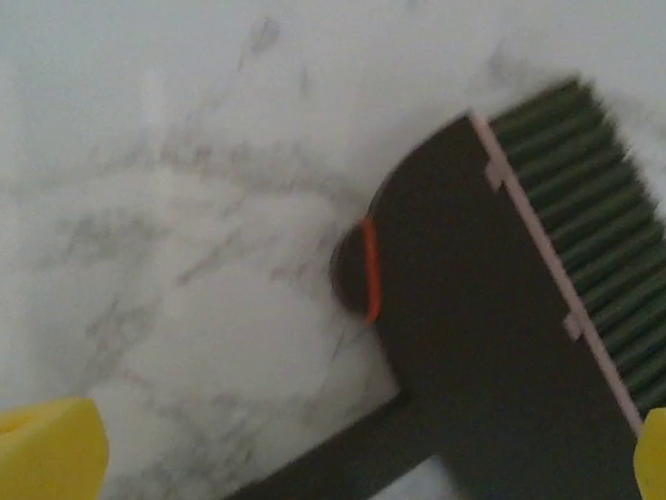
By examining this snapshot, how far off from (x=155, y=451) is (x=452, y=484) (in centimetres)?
9.2

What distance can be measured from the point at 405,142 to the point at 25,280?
0.406 ft

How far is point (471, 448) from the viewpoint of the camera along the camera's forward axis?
0.542 feet

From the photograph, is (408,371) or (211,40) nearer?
(408,371)

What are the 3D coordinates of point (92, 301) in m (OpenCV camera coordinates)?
(-0.069, 0.015, 0.165)

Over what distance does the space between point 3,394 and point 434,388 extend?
0.393ft

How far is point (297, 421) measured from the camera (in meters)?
0.171

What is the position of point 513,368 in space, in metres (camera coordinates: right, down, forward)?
(0.056, 0.036, 0.170)

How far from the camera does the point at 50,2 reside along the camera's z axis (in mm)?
175

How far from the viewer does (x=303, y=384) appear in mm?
173

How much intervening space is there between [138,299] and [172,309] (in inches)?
0.40

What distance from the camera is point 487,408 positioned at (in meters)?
0.166

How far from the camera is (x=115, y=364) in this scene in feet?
0.537

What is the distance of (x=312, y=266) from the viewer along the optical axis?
0.179 meters

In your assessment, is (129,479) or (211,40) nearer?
(129,479)

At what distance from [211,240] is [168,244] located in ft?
0.041

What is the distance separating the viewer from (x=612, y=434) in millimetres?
174

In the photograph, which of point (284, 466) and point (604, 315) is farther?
point (604, 315)

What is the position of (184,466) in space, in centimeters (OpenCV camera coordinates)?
(-4.3, 6.2, 16.3)

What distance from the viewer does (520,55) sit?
0.207 metres

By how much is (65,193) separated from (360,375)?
0.340 feet
